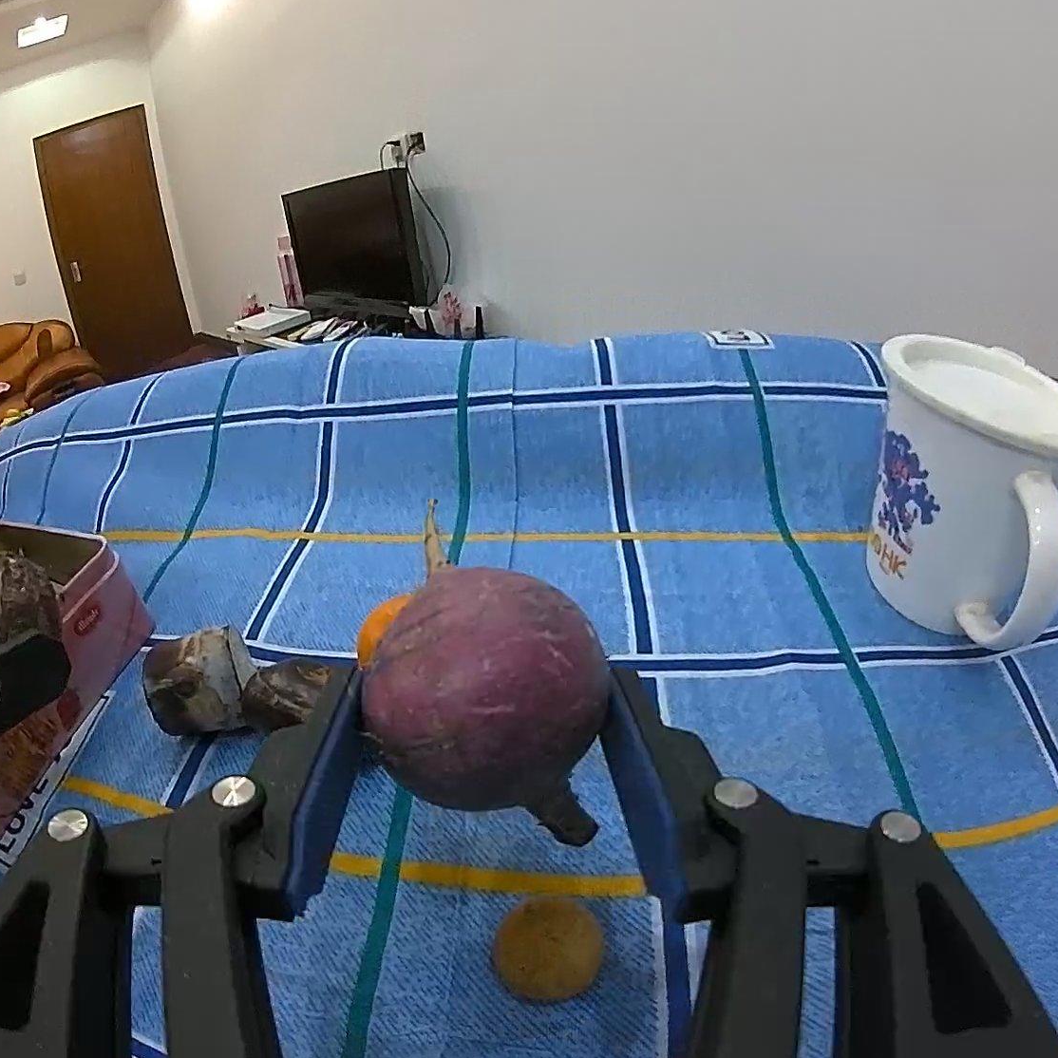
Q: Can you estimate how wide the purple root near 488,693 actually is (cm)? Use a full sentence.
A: The real width of the purple root near 488,693 is roughly 4.4 centimetres.
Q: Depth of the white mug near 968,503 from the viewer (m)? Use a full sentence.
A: The white mug near 968,503 appears at a camera distance of 0.147 metres.
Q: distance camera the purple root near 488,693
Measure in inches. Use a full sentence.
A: The camera sees the purple root near 488,693 at a depth of 3.6 inches.
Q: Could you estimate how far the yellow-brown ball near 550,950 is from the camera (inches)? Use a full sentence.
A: Seen from the camera, the yellow-brown ball near 550,950 lies at a depth of 4.1 inches.
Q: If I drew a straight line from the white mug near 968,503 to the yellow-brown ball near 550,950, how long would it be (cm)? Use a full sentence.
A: The real-world distance between the white mug near 968,503 and the yellow-brown ball near 550,950 is approximately 18.7 centimetres.
